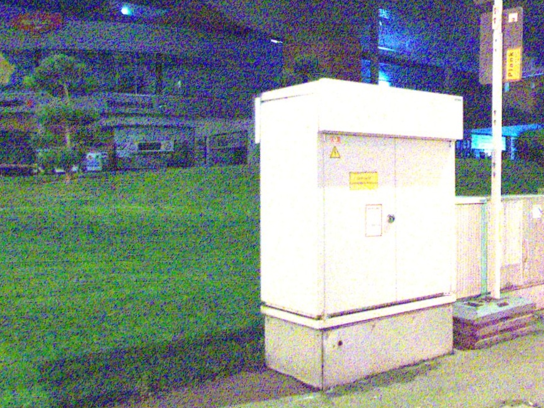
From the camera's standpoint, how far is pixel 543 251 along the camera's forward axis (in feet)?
19.2

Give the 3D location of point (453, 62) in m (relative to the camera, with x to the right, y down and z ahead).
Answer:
(16.04, -12.12, 52.75)

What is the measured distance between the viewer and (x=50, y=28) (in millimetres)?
50760

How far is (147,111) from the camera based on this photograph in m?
51.2

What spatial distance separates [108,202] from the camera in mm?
9519

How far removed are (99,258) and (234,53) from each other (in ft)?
160

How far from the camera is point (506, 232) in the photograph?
18.0 ft

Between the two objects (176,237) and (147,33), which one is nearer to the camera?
(176,237)

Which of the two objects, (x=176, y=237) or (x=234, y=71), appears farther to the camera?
(x=234, y=71)

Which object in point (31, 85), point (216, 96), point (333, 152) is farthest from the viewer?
point (216, 96)

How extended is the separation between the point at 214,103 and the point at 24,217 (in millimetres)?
46311

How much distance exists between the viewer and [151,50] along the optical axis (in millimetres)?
51125

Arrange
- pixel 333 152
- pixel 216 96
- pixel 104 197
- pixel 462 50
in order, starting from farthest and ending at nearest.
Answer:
pixel 216 96
pixel 462 50
pixel 104 197
pixel 333 152

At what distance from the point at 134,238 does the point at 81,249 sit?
30.0 inches

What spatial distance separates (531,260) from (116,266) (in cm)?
396

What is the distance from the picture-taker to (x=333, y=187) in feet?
13.0

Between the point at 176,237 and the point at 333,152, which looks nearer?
the point at 333,152

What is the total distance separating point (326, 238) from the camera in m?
3.92

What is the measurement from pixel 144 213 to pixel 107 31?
149 ft

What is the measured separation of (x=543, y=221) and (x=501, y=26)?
2033 millimetres

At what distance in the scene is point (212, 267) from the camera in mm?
6534

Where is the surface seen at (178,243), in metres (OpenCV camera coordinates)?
(-0.99, 0.42, 7.20)

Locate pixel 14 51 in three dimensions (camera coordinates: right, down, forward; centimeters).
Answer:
(-1937, -1138, 5160)
